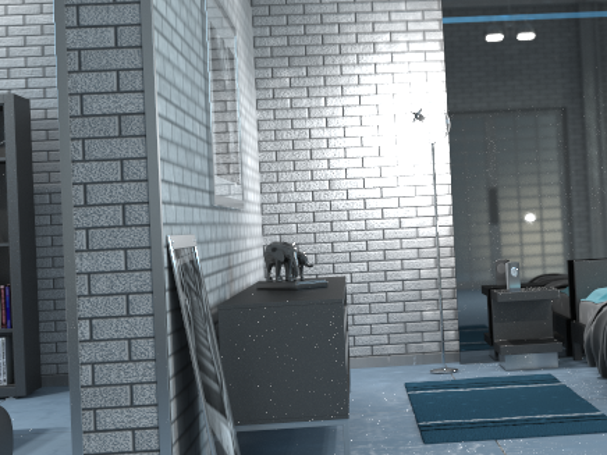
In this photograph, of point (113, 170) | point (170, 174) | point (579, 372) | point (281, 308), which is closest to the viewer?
point (113, 170)

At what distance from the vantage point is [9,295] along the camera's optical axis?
8.05 m

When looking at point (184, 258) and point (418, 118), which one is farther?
point (418, 118)

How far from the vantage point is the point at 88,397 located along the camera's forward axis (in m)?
4.04

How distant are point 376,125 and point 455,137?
563 mm

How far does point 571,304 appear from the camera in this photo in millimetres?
8294

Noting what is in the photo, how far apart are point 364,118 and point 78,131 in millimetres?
4624

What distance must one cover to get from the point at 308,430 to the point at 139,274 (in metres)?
2.23

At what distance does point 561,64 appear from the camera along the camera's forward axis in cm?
830

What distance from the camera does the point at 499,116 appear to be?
831cm

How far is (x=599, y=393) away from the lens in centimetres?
662

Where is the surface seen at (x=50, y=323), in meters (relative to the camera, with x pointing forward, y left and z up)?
(8.58, 1.69, -0.64)

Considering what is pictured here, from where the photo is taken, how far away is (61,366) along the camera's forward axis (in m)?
8.58

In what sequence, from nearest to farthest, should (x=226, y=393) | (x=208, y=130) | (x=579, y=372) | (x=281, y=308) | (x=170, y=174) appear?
(x=170, y=174)
(x=226, y=393)
(x=281, y=308)
(x=208, y=130)
(x=579, y=372)

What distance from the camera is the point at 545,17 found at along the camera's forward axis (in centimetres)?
830

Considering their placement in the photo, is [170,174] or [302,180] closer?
[170,174]

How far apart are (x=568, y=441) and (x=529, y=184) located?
330 centimetres

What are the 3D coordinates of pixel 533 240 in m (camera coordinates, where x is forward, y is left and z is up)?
(8.31, -1.57, -0.09)

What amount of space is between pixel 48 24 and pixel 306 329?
4304 millimetres

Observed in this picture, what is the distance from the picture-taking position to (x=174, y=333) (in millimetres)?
4253

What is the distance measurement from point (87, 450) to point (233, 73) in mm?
3093

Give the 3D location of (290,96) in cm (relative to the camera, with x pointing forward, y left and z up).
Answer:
(852, 9, 90)

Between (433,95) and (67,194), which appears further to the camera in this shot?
(433,95)
